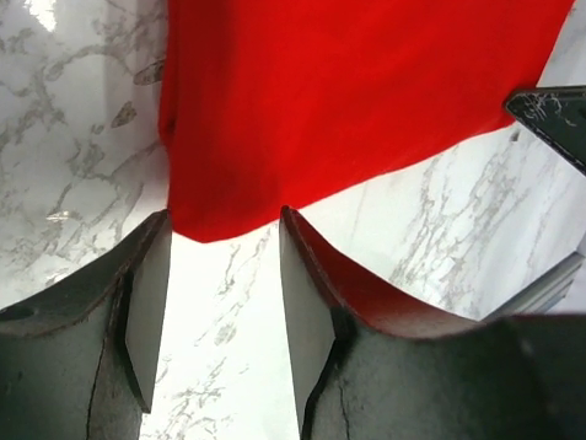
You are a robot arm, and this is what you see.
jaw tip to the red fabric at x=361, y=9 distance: 90 mm
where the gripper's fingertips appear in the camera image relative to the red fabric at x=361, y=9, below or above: below
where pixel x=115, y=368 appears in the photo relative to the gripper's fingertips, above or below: below
